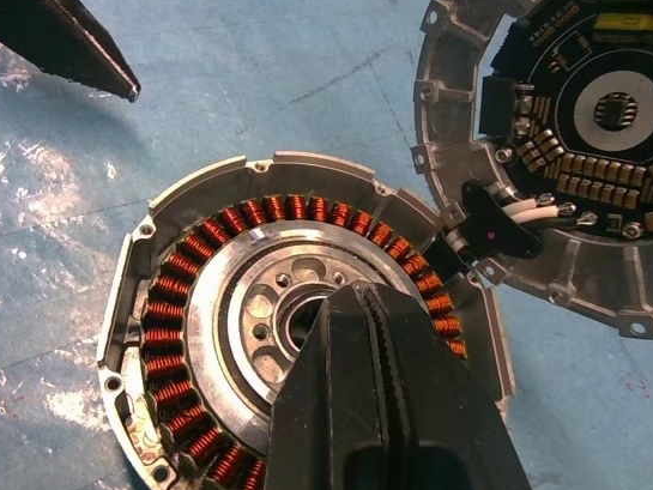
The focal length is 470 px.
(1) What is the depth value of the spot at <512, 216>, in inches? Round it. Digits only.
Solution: 4
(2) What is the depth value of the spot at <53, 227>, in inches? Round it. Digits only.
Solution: 5
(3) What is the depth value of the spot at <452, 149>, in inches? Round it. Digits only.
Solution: 5
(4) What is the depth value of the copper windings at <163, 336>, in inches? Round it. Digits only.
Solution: 4
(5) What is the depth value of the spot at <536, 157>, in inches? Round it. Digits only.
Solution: 4
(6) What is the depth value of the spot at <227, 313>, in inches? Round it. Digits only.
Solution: 4
